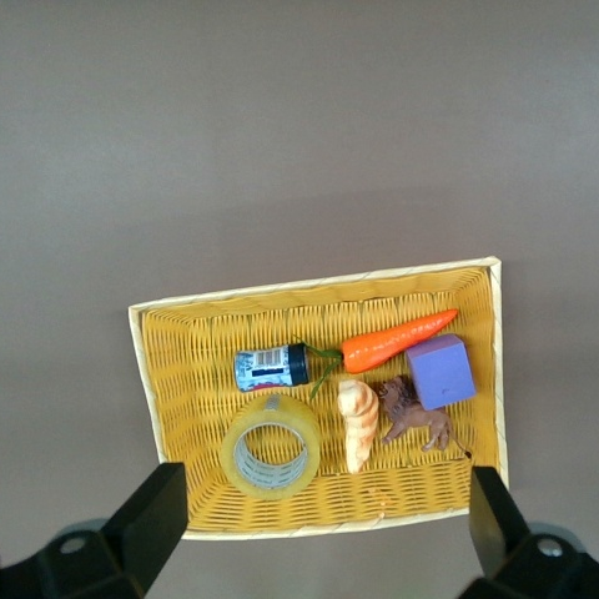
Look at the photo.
Prompt: If a robot planned a grasp for the yellow basket at (189, 337) assuming it was the size of the tape, would it overestimate or underestimate the object's width?
Response: Underestimate.

Prompt: Would the yellow basket at (189, 337) take up more room on the table than the tape?
Response: Yes.

